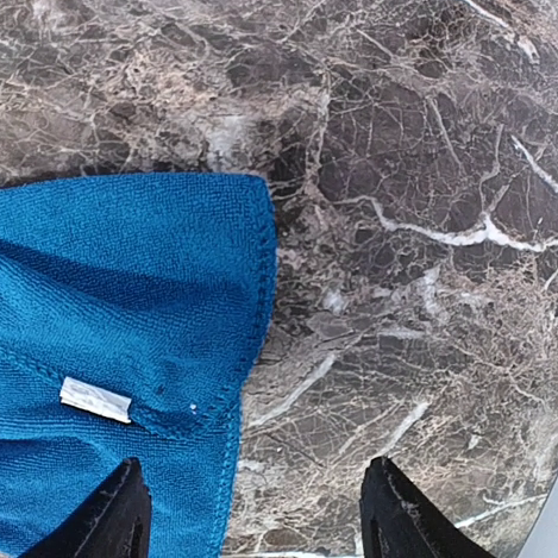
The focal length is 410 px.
Which way should the little white tag near x=83, y=396 slide to get closer to the centre of the photo, left or right?
[A] right [B] left
Answer: A
Would it be wrong to say the part of the royal blue towel near x=126, y=284 is in the left half of the picture?
[A] yes [B] no
Answer: B
In a right-to-left scan of the image, is the royal blue towel near x=126, y=284 met before or after the midpoint?
[A] after [B] before
Answer: A
